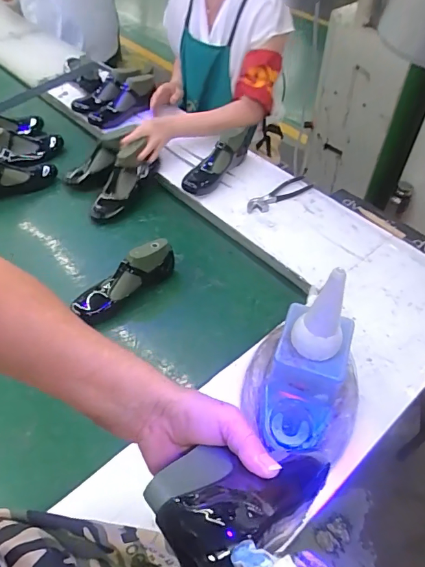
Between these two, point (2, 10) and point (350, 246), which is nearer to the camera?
point (350, 246)

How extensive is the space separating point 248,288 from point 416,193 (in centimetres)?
122.3

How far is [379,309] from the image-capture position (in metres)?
0.828

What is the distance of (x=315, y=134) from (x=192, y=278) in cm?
128.6

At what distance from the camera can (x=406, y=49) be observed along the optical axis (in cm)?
144.0

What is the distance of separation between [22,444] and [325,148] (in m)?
1.699

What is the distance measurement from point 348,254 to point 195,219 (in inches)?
14.40

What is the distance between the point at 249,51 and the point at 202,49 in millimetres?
179

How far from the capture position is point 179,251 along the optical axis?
995 millimetres

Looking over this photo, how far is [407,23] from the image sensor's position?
137.1 centimetres

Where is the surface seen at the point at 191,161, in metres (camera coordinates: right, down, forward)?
(-0.057, -0.333, 1.194)

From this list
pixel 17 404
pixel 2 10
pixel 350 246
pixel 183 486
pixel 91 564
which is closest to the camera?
pixel 183 486

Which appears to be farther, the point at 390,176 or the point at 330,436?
the point at 390,176

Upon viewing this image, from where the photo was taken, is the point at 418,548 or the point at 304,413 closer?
the point at 304,413

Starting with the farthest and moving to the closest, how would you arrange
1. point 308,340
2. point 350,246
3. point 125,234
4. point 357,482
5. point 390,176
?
1. point 390,176
2. point 357,482
3. point 125,234
4. point 350,246
5. point 308,340

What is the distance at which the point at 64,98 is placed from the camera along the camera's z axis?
57.31 inches

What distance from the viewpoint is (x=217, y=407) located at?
369 mm

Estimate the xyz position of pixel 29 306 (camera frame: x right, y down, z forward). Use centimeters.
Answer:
(-15.4, 1.9, 36.8)

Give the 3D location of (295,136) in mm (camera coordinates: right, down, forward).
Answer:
(451, -801, 2395)

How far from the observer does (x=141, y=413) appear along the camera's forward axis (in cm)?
37.8

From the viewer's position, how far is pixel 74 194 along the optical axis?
44.80 inches

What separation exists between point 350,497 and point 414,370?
0.845 m

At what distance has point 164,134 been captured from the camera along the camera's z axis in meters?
1.140
